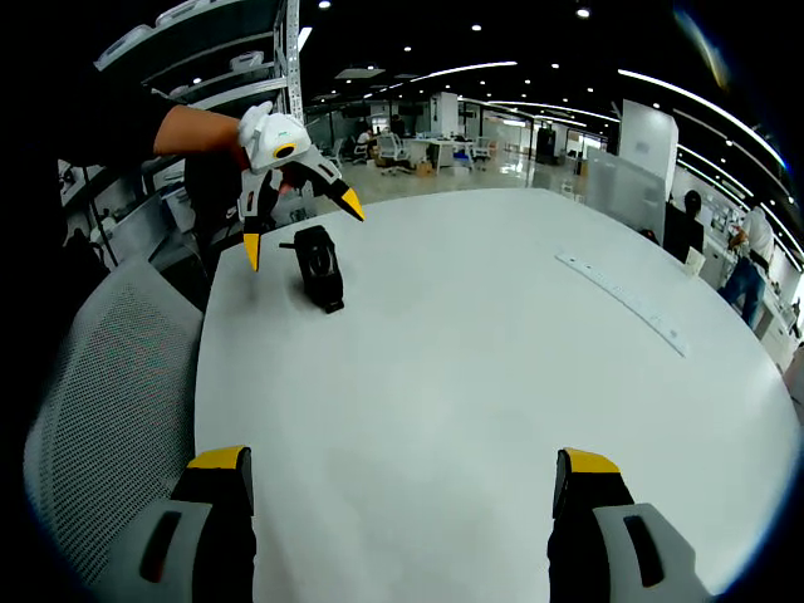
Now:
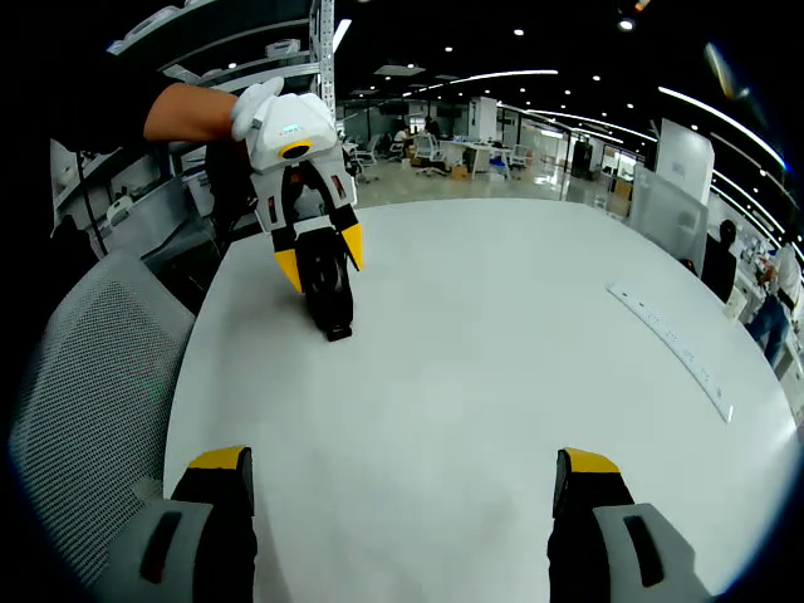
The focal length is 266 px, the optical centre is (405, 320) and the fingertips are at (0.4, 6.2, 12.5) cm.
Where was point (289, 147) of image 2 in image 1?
[281, 148]
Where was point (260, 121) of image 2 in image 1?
[259, 131]
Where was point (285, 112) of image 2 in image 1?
[276, 124]
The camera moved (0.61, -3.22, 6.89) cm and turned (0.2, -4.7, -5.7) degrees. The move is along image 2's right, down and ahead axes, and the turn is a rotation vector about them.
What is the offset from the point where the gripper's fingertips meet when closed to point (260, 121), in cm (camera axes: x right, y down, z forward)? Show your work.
Match in image 1: (259, 131)
Lens distortion: too large to triangulate
Depth ≈ 14.1 cm
Right of the camera ≈ -11.3 cm
Down from the camera ≈ -15.6 cm
Offset = (right, down, depth) - fingertips = (-11.3, -15.6, 14.1) - (0.4, 6.2, 12.5) = (-11.7, -21.8, 1.6) cm
Between the fingers? no
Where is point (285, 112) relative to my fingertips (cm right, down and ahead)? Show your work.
Match in image 1: (276, 124)
Lens distortion: too large to triangulate
Depth ≈ 14.6 cm
Right of the camera ≈ -9.4 cm
Down from the camera ≈ -16.4 cm
Offset = (right, down, depth) - fingertips = (-9.4, -16.4, 14.6) - (0.4, 6.2, 12.5) = (-9.8, -22.6, 2.1) cm
Between the fingers? no
